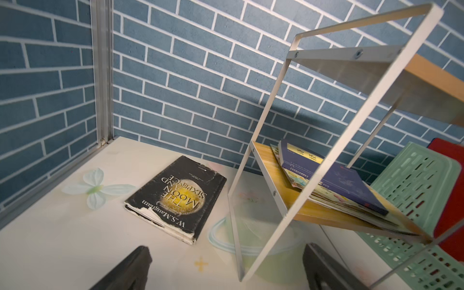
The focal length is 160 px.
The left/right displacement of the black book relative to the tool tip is 10.9 centimeters left.
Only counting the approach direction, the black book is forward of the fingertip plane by 20.3 centimeters.
